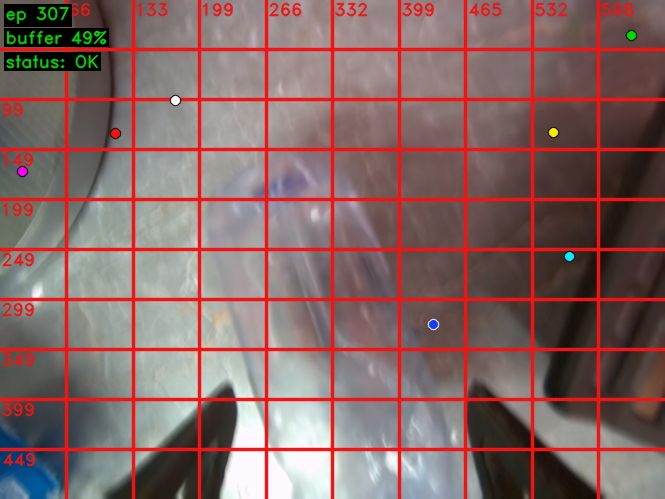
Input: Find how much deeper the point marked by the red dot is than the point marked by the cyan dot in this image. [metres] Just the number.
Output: 0.029
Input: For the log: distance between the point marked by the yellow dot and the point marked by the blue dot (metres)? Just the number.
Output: 0.090
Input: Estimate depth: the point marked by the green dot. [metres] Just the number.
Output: 0.105
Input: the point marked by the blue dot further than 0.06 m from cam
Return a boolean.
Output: true
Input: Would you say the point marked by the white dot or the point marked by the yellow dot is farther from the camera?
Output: point marked by the white dot
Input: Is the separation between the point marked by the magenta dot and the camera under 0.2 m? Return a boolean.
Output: true
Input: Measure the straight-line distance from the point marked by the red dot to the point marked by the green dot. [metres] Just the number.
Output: 0.229
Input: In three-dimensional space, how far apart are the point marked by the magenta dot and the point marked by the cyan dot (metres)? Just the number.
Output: 0.218
